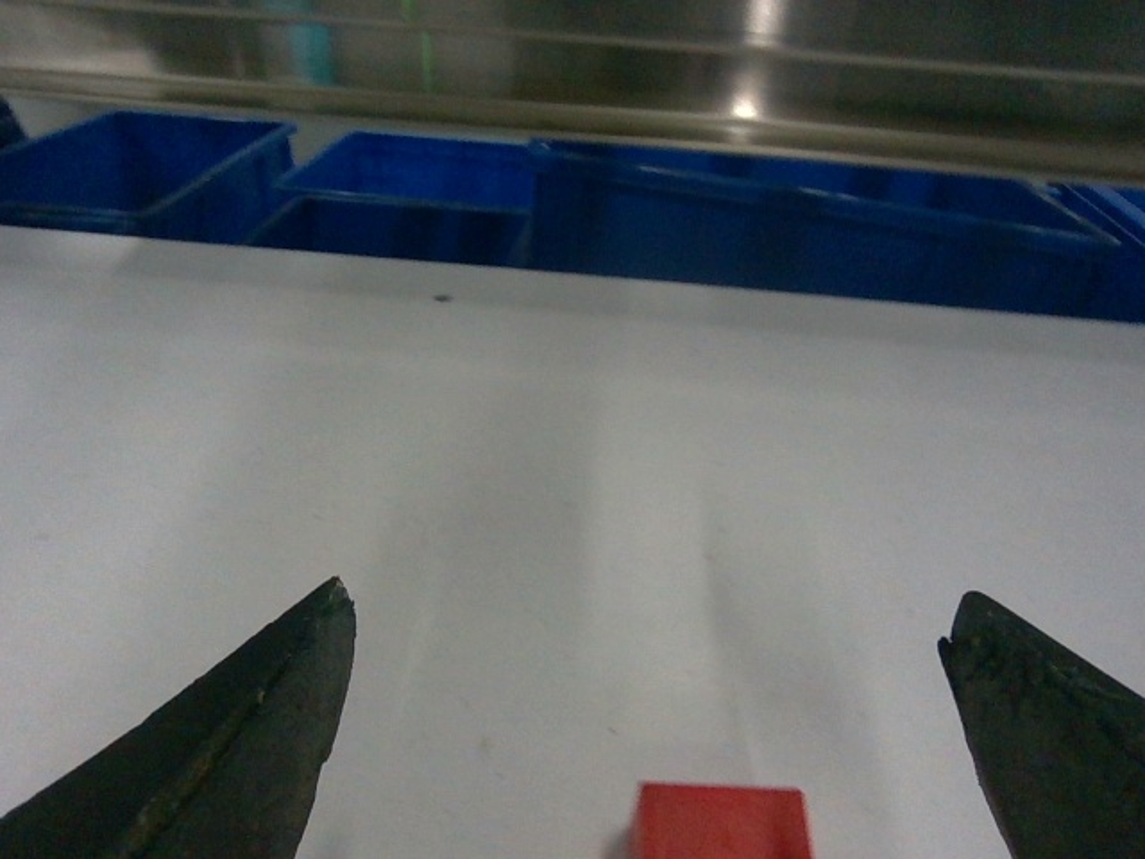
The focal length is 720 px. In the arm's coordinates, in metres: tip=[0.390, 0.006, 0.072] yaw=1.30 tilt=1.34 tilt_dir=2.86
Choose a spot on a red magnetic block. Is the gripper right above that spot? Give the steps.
Red magnetic block: pixel (720, 820)
Spot straight below the gripper: (626, 787)
Offset right in the picture ~ 0.018 m
Offset up in the picture ~ -0.005 m
Picture right, in the arm's axes = (cos(yaw), sin(yaw)) = (cos(1.30), sin(1.30)) = (0.267, 0.964)
Picture up, in the arm's axes = (-sin(yaw), cos(yaw)) = (-0.964, 0.267)
Move = offset right * picture right + offset up * picture up = 0.018 * (0.267, 0.964) + (-0.005) * (-0.964, 0.267) = (0.010, 0.016) m
Target = tip + move = (0.390, 0.006) + (0.010, 0.016) = (0.400, 0.022) m
Length of the move = sqrt(0.010**2 + 0.016**2) = 0.019 m
Lined up (within 0.02 m)? 0.019 < 0.02, so yes
